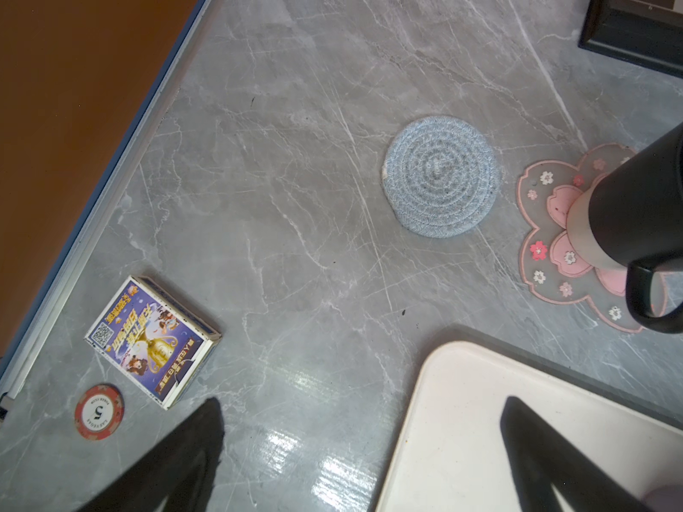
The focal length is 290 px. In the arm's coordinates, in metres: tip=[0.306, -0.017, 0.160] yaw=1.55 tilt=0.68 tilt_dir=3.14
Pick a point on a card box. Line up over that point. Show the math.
Card box: at (153, 341)
Spot straight below the gripper: (362, 356)
Offset right in the image ≈ -0.167 m
Offset up in the image ≈ 0.013 m
Image right, in the arm's axes = (cos(yaw), sin(yaw)) = (cos(1.55), sin(1.55)) = (0.021, 1.000)
Image up, in the arm's axes = (-sin(yaw), cos(yaw)) = (-1.000, 0.021)
Move = offset right · image right + offset up · image up = -0.167 · (0.021, 1.000) + 0.013 · (-1.000, 0.021) = (-0.017, -0.167) m
Target = tip + move = (0.306, -0.017) + (-0.017, -0.167) = (0.289, -0.184) m
Distance to move = √((-0.017)² + (-0.167)²) = 0.168 m
Lined up before moving (within 0.02 m)? 0.168 ≥ 0.02, so no
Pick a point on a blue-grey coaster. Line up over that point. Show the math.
Blue-grey coaster: at (442, 175)
Spot straight below the gripper: (362, 356)
Offset right in the image ≈ 0.073 m
Offset up in the image ≈ 0.146 m
Image right, in the arm's axes = (cos(yaw), sin(yaw)) = (cos(1.55), sin(1.55)) = (0.021, 1.000)
Image up, in the arm's axes = (-sin(yaw), cos(yaw)) = (-1.000, 0.021)
Move = offset right · image right + offset up · image up = 0.073 · (0.021, 1.000) + 0.146 · (-1.000, 0.021) = (-0.144, 0.076) m
Target = tip + move = (0.306, -0.017) + (-0.144, 0.076) = (0.162, 0.059) m
Distance to move = √((-0.144)² + 0.076²) = 0.163 m
Lined up before moving (within 0.02 m)? 0.163 ≥ 0.02, so no
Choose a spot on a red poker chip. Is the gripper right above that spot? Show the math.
Red poker chip: at (98, 412)
Spot straight below the gripper: (362, 356)
Offset right in the image ≈ -0.219 m
Offset up in the image ≈ -0.042 m
Image right, in the arm's axes = (cos(yaw), sin(yaw)) = (cos(1.55), sin(1.55)) = (0.021, 1.000)
Image up, in the arm's axes = (-sin(yaw), cos(yaw)) = (-1.000, 0.021)
Move = offset right · image right + offset up · image up = -0.219 · (0.021, 1.000) + (-0.042) · (-1.000, 0.021) = (0.037, -0.220) m
Target = tip + move = (0.306, -0.017) + (0.037, -0.220) = (0.343, -0.237) m
Distance to move = √(0.037² + (-0.220)²) = 0.223 m
Lined up (within 0.02 m)? 0.223 ≥ 0.02, so no
